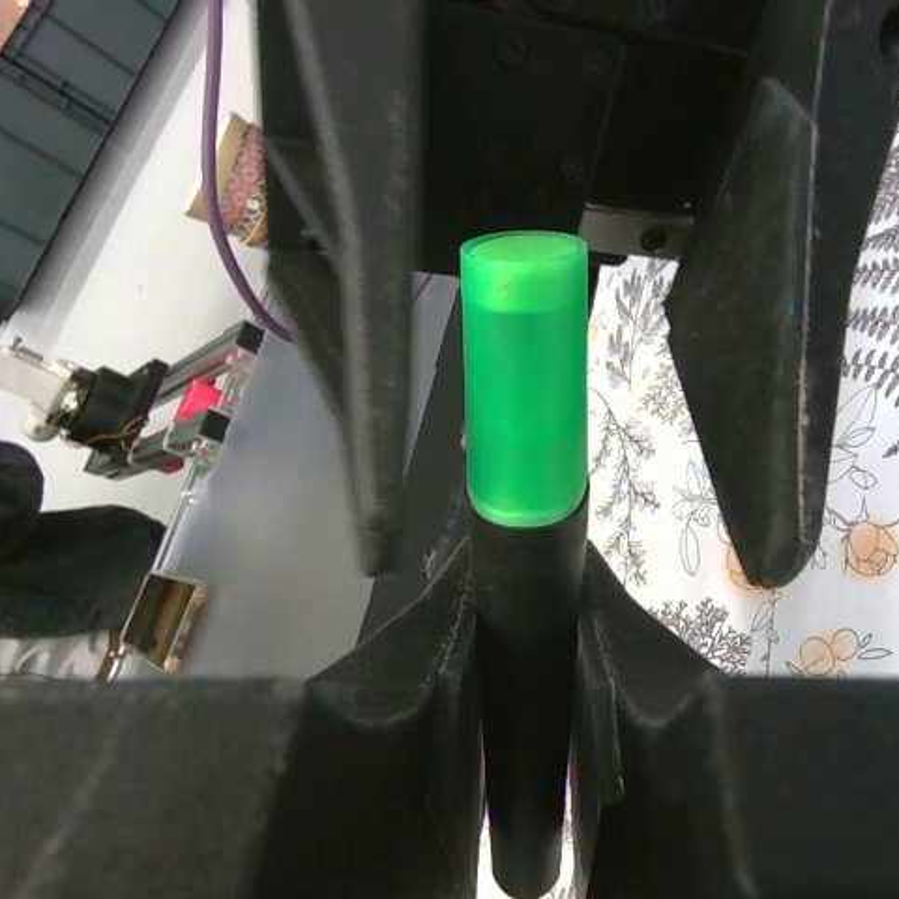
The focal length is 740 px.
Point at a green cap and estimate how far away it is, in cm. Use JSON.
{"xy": [523, 276], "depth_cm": 7.8}
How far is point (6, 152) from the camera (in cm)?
190.7
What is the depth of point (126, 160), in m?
2.023
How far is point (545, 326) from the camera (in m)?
0.082
